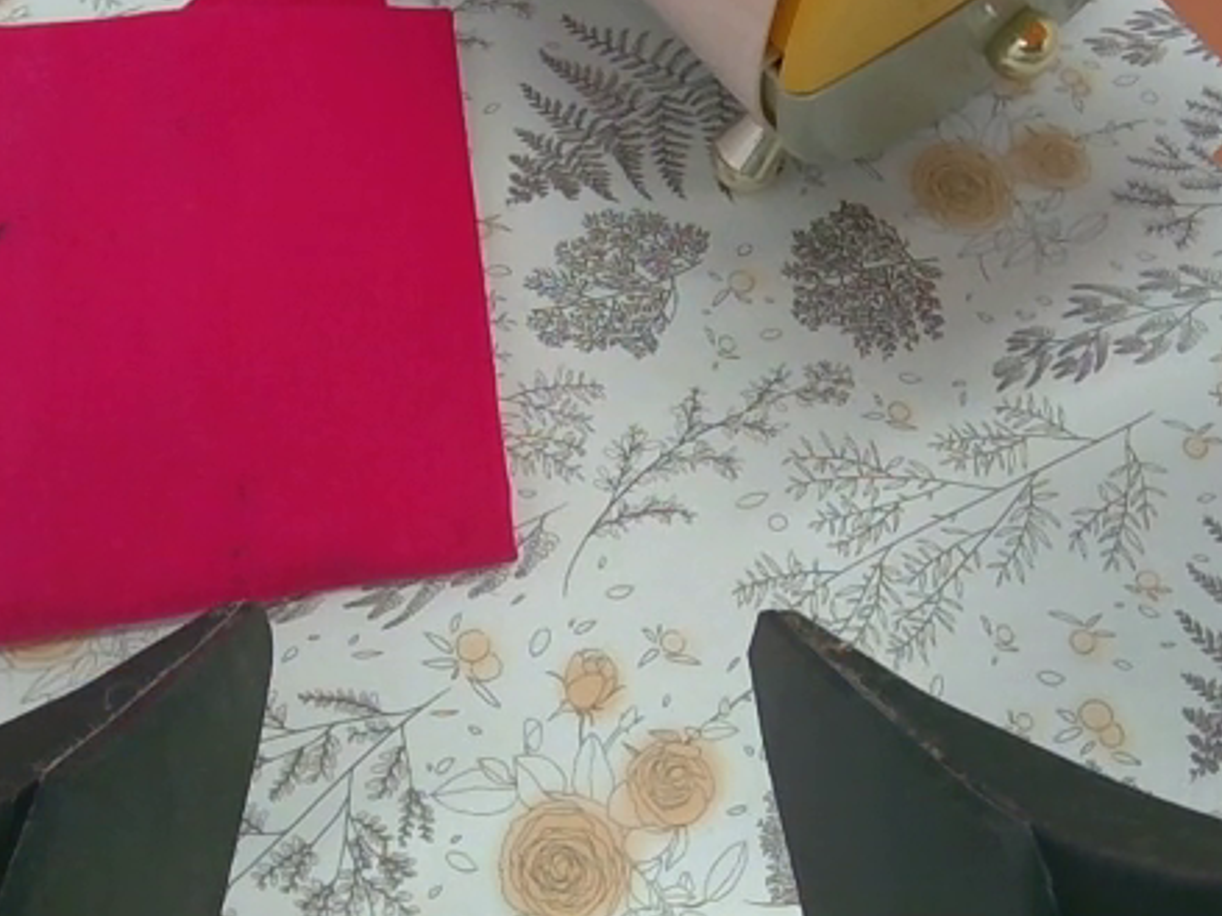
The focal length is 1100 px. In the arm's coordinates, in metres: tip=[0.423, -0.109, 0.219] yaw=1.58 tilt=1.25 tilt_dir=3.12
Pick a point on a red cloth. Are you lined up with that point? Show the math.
Red cloth: pixel (115, 343)
Spot straight below the gripper: (466, 793)
Offset right in the picture ≈ -0.117 m
Offset up in the picture ≈ 0.137 m
Picture right, in the arm's axes = (cos(yaw), sin(yaw)) = (cos(1.58), sin(1.58)) = (-0.009, 1.000)
Picture up, in the arm's axes = (-sin(yaw), cos(yaw)) = (-1.000, -0.009)
Move = offset right × picture right + offset up × picture up = -0.117 × (-0.009, 1.000) + 0.137 × (-1.000, -0.009) = (-0.136, -0.118) m
Goal = tip + move = (0.423, -0.109) + (-0.136, -0.118) = (0.287, -0.227) m
Distance to move = √((-0.136)² + (-0.118)²) = 0.180 m
Lined up (within 0.02 m)? 0.180 ≥ 0.02, so no
